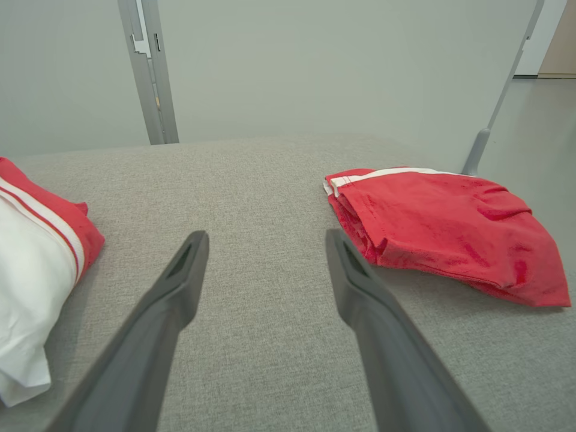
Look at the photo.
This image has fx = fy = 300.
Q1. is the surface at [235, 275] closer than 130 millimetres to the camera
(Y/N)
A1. N

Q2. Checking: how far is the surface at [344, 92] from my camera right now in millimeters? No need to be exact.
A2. approx. 797 millimetres

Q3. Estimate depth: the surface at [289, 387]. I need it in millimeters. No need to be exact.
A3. approx. 180 millimetres

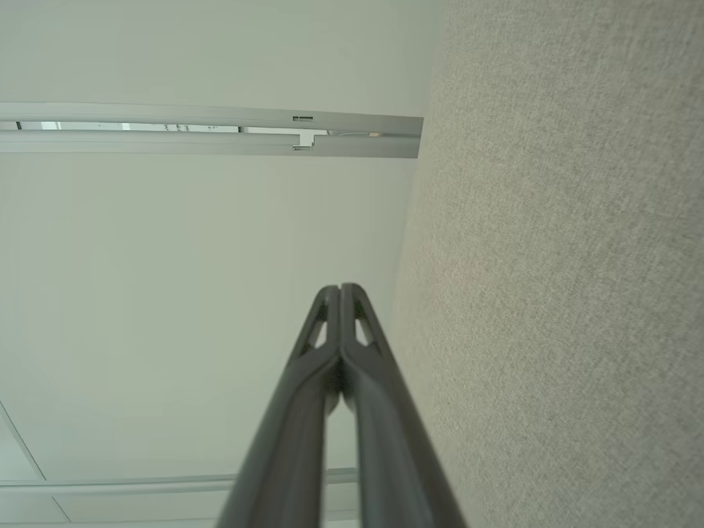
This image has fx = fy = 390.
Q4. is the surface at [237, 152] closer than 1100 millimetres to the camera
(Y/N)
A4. Y

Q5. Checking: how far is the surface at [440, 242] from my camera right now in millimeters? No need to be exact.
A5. approx. 342 millimetres

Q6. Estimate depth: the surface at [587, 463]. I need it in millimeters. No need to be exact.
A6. approx. 179 millimetres

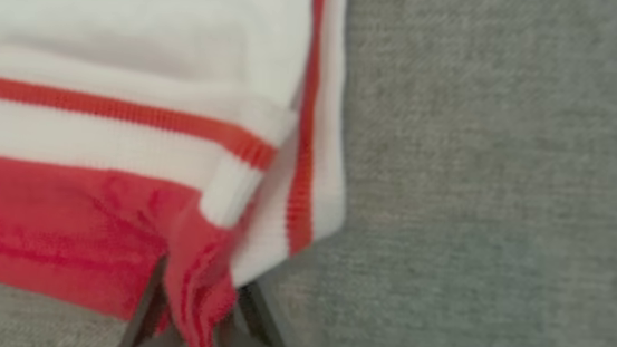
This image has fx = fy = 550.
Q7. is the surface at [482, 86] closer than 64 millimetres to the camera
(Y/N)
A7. N

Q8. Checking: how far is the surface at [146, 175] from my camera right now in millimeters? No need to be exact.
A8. approx. 91 millimetres

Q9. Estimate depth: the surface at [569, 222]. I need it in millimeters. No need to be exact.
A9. approx. 99 millimetres

